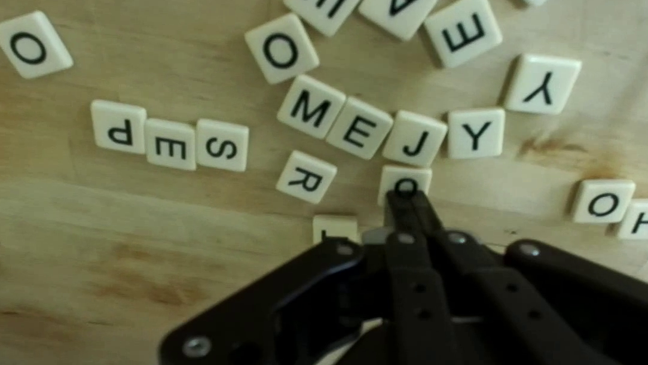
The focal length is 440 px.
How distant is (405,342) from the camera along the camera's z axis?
3.08 inches

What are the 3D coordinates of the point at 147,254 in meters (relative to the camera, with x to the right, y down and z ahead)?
(-0.082, 0.033, 0.205)

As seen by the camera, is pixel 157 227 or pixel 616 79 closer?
pixel 616 79

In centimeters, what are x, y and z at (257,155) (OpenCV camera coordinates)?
(-2.5, -1.1, 16.9)

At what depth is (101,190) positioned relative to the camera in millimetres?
183

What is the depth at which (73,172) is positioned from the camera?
178 millimetres

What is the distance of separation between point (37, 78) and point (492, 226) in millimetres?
183

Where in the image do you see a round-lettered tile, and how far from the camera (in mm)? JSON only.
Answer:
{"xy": [405, 176], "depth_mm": 167}

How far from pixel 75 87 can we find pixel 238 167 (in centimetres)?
6.4

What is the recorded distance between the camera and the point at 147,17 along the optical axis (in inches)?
5.50

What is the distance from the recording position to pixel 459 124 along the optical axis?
152mm

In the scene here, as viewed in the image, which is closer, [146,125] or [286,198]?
[146,125]

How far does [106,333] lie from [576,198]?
0.798 feet

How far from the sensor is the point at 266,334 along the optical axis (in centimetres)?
9.1

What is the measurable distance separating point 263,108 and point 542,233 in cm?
12.6

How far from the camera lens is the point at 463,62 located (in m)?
0.139

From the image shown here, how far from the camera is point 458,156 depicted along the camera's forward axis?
159mm
